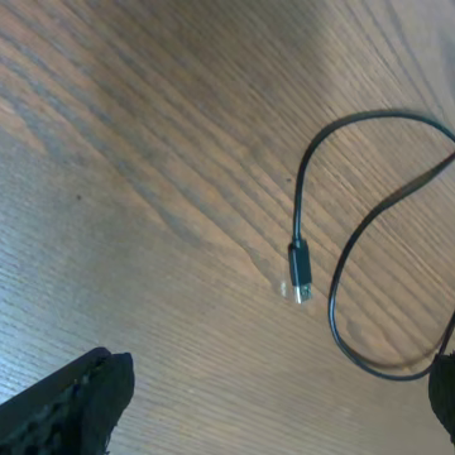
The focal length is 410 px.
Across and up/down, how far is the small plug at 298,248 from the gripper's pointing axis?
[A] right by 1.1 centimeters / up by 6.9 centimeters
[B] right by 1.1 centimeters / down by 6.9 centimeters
B

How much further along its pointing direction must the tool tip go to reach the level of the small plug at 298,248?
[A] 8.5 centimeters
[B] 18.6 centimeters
B

